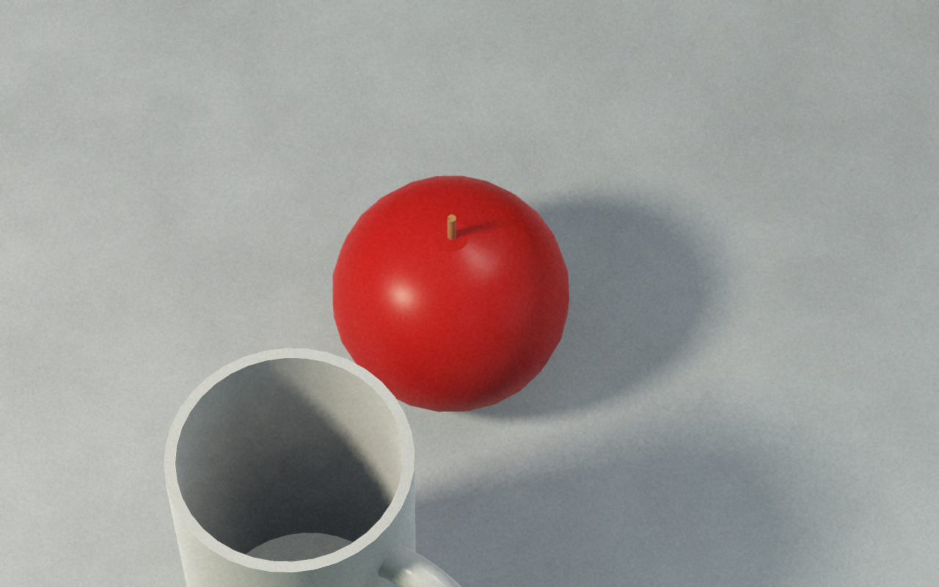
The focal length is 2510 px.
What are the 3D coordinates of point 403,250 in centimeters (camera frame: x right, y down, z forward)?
(-2.0, -1.3, 74.7)

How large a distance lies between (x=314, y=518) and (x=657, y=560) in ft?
0.348

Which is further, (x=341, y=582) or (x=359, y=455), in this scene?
(x=359, y=455)

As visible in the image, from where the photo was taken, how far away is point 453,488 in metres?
0.781

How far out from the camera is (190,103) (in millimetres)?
853

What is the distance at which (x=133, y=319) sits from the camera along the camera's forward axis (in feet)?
2.657

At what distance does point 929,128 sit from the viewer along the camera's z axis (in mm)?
852

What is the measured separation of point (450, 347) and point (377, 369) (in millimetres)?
27

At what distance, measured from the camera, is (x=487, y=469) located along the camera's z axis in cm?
78.4

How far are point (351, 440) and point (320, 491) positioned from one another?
0.041m

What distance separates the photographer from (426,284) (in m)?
0.743

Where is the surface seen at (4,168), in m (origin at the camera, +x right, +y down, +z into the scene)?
(-0.156, -0.042, 0.839)

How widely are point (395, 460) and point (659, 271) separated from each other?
168 mm

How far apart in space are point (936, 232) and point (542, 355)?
0.154 meters

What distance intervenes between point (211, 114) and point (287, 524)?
16.2cm

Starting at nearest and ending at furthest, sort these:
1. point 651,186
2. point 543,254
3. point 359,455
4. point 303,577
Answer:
1. point 303,577
2. point 359,455
3. point 543,254
4. point 651,186

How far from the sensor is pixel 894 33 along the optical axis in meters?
0.872

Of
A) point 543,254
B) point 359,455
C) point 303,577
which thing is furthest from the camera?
point 543,254

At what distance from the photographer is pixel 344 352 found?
31.68 inches

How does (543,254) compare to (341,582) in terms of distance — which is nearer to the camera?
(341,582)

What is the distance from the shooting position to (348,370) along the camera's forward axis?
0.671 m

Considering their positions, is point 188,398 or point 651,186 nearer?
point 188,398

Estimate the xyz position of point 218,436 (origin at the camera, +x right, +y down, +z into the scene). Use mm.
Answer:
(-69, 40, 692)
